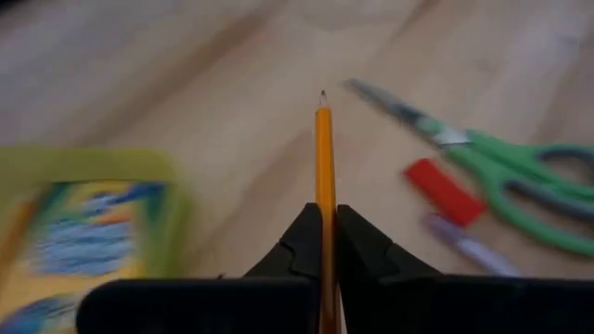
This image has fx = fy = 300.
Let me know the length of the small red eraser.
A) 2 cm
B) 5 cm
-> B) 5 cm
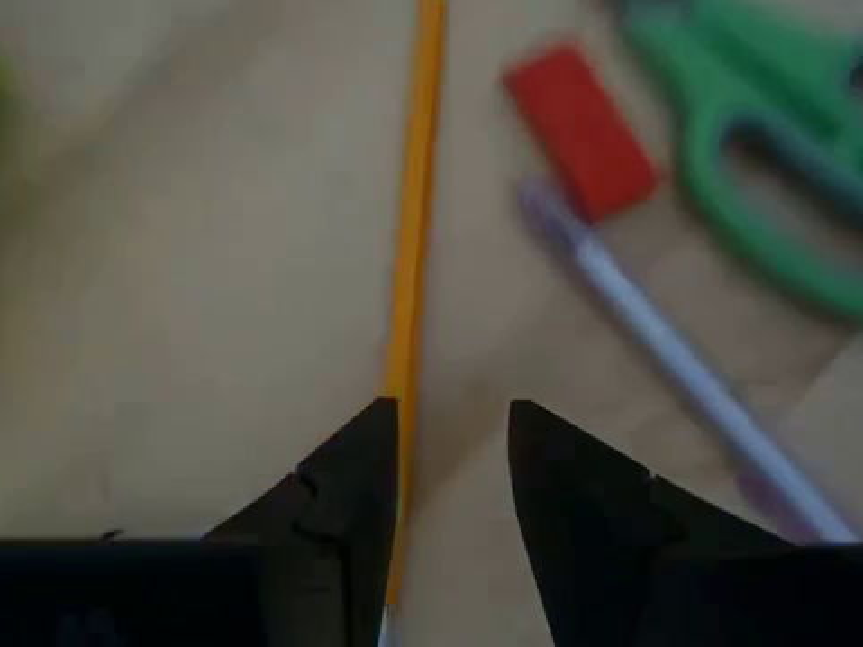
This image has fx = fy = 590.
Let me know the length of the red eraser.
A) 5 cm
B) 2 cm
C) 3 cm
-> A) 5 cm
